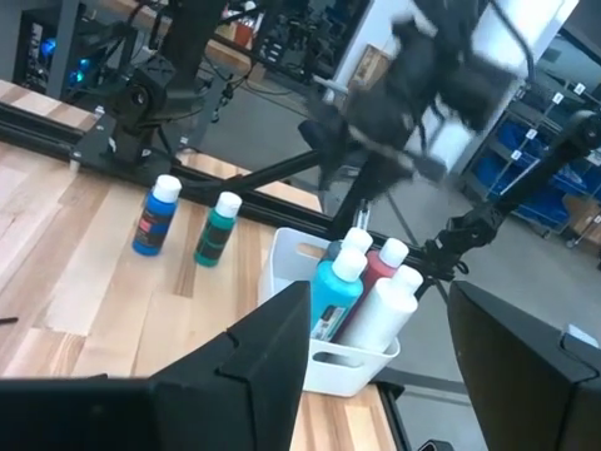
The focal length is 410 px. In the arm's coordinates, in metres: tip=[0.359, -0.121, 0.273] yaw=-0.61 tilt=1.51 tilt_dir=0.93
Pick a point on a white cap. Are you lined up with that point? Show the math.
White cap: pixel (349, 264)
Going straight down, the gripper lands: below the picture
Gap right in the picture ≈ 0.044 m
Gap up in the picture ≈ 0.239 m
Picture right, in the arm's axes = (cos(yaw), sin(yaw)) = (cos(-0.61), sin(-0.61)) = (0.820, -0.573)
Picture up, in the arm's axes = (-sin(yaw), cos(yaw)) = (0.573, 0.820)
Move = gap right · picture right + gap up · picture up = 0.044 · (0.820, -0.573) + 0.239 · (0.573, 0.820) = (0.173, 0.171) m
New position = tip + move = (0.359, -0.121) + (0.173, 0.171) = (0.532, 0.050) m
Length of the move = √(0.173² + 0.171²) = 0.243 m
Lined up (within 0.02 m)? 0.243 ≥ 0.02, so no
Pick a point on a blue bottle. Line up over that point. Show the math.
Blue bottle: pixel (336, 293)
Going straight down, the gripper lands: below the picture
Gap right in the picture ≈ 0.043 m
Gap up in the picture ≈ 0.228 m
Picture right, in the arm's axes = (cos(yaw), sin(yaw)) = (cos(-0.61), sin(-0.61)) = (0.820, -0.573)
Picture up, in the arm's axes = (-sin(yaw), cos(yaw)) = (0.573, 0.820)
Move = gap right · picture right + gap up · picture up = 0.043 · (0.820, -0.573) + 0.228 · (0.573, 0.820) = (0.166, 0.162) m
New position = tip + move = (0.359, -0.121) + (0.166, 0.162) = (0.525, 0.041) m
Length of the move = √(0.166² + 0.162²) = 0.232 m
Already lined up (within 0.02 m)? 0.232 ≥ 0.02, so no
